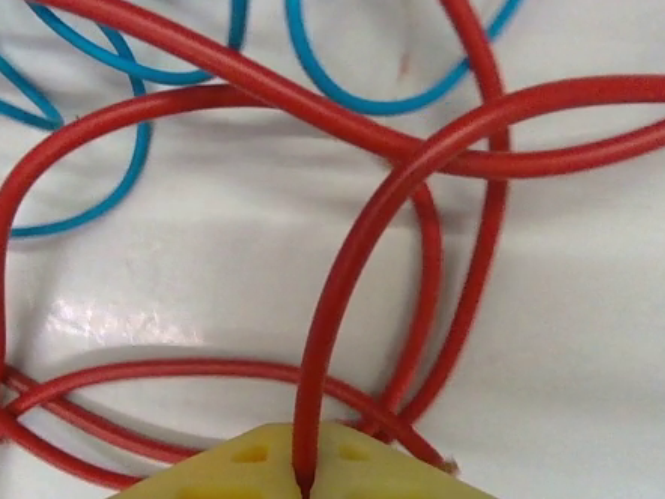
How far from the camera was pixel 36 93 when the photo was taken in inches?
3.45

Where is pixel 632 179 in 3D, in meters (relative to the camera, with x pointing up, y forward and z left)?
(0.010, 0.091, -0.045)

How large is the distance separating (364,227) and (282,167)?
3.0 cm

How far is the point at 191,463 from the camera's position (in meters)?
0.077

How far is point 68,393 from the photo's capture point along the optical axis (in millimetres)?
106

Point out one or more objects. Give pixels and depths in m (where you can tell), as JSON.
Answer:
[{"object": "white table", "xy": [662, 382], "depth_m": 0.101}, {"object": "red cable", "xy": [319, 337]}]

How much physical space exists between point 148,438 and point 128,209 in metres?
0.043

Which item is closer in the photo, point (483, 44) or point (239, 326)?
point (483, 44)

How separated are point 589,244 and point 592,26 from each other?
0.032 m

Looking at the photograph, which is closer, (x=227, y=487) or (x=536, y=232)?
(x=227, y=487)

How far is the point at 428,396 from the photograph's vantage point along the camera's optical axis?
100mm

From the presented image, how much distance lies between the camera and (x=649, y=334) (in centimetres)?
9.8

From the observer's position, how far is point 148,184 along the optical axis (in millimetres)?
94

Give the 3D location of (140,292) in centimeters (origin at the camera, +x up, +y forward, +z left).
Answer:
(-0.7, 10.0, 3.3)

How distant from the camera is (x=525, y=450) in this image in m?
0.106

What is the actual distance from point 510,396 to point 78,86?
8.7 cm

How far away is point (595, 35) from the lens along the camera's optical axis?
0.085 metres
